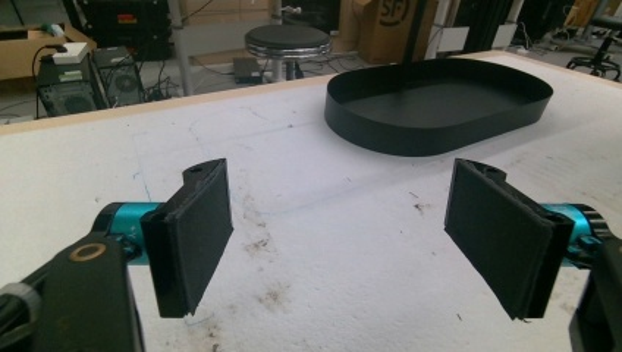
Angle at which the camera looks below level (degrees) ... 36
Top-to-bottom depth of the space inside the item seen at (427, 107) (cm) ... 3.1
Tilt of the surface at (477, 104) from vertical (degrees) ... 89
